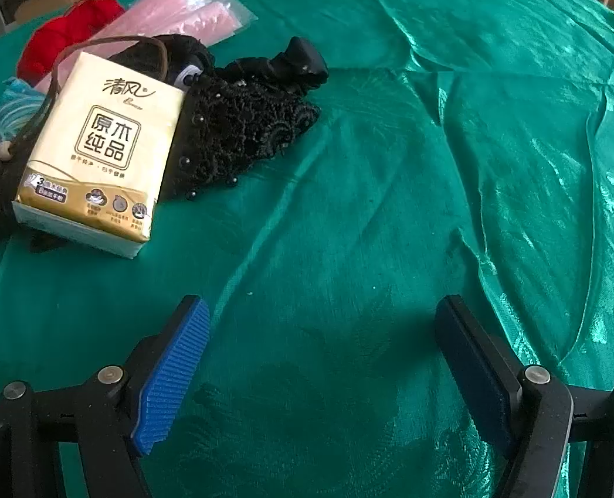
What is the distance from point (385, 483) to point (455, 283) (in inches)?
2.88

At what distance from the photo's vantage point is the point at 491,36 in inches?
8.87

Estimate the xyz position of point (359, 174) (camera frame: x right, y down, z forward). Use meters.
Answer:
(0.023, -0.032, 0.153)

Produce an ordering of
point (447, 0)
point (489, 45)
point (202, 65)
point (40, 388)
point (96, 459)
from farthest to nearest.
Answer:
point (447, 0) > point (489, 45) > point (202, 65) > point (40, 388) > point (96, 459)

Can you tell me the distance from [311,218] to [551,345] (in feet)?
0.346

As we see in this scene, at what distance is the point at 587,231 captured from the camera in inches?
5.01

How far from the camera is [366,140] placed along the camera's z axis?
16.4 centimetres

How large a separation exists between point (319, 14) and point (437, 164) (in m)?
0.186

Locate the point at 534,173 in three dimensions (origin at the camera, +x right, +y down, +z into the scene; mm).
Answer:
(110, -34, 147)

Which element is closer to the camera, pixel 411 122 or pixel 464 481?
pixel 464 481

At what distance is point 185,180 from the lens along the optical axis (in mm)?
144

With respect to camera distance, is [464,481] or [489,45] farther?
[489,45]

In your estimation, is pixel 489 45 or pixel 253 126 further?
pixel 489 45

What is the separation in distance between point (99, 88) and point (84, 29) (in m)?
0.158

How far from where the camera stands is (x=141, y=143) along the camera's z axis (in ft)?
0.404

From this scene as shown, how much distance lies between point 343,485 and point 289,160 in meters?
0.132

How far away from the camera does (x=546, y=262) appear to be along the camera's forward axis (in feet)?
0.403

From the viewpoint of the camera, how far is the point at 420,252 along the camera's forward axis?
0.131 meters

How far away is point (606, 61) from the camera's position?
211 millimetres

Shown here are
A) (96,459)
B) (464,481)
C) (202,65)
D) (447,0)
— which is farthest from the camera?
(447,0)

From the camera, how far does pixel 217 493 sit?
9.1 cm

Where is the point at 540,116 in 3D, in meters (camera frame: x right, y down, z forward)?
(0.138, -0.074, 0.170)
